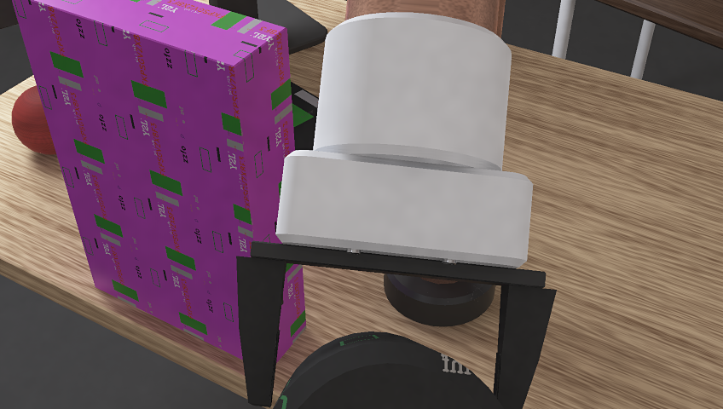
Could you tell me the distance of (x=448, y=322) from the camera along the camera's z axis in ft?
2.383

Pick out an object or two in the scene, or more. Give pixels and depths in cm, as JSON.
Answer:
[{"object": "box", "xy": [169, 150], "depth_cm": 59.2}]

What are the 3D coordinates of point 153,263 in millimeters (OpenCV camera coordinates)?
(-170, 48, 692)

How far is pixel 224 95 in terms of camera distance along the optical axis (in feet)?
1.732

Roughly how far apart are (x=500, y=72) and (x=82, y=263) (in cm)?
58.9

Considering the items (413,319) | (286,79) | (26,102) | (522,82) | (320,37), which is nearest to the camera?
(286,79)

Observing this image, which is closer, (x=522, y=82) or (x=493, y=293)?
(x=493, y=293)

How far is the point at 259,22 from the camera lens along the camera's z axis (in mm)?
551

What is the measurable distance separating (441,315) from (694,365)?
0.213m

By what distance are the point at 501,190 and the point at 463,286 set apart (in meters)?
0.436

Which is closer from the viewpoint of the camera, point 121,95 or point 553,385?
point 121,95

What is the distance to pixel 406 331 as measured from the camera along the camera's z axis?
0.730m

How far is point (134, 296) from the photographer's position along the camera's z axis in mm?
742

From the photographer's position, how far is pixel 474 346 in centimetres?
71.8

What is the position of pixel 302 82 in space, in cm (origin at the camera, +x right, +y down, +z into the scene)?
(-7.3, -15.0, 103.9)

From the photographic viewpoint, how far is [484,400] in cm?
25.5

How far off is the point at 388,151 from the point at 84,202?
18.42 inches

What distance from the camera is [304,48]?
109.6 cm
